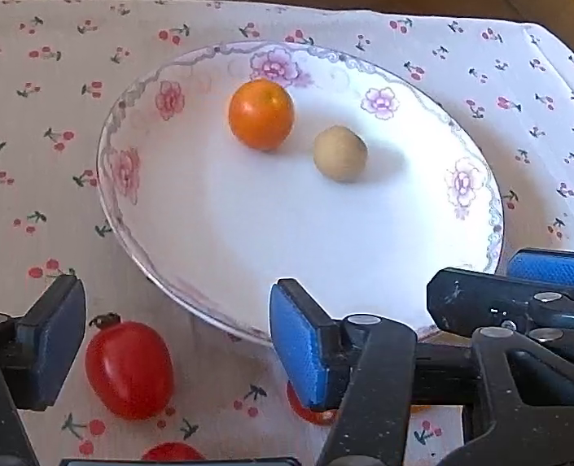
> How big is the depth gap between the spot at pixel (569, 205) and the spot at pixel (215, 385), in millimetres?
107
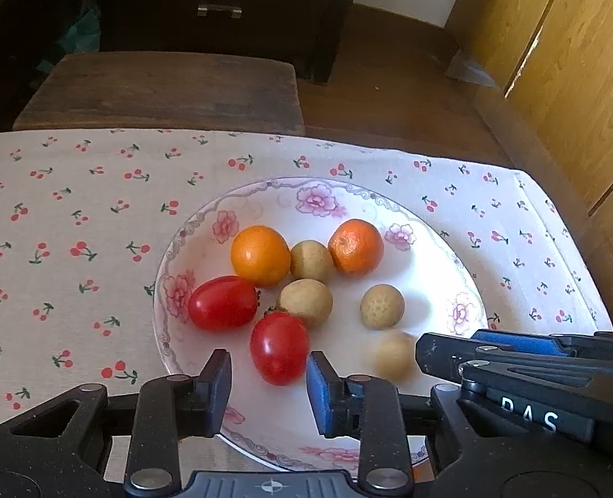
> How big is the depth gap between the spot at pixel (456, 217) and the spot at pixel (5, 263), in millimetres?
121
